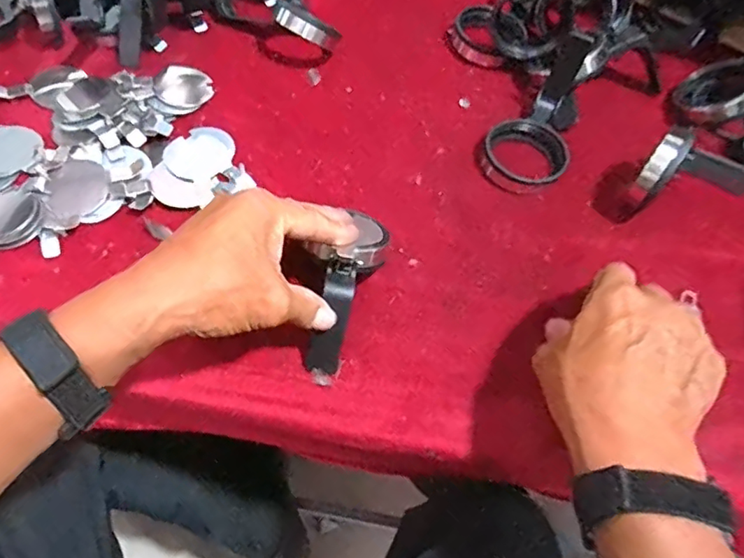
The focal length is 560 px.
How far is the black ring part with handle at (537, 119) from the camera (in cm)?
50.7
